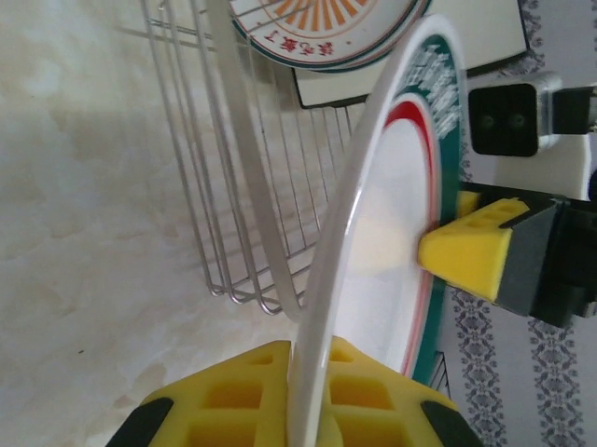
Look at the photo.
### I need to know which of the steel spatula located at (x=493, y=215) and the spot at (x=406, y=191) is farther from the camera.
I can't tell, because I don't see any steel spatula.

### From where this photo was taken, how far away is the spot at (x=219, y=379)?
7 cm, roughly.

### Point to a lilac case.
The camera can't see the lilac case from here.

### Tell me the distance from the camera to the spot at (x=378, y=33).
The depth is 30 cm.

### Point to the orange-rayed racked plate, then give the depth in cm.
(x=317, y=28), 32 cm

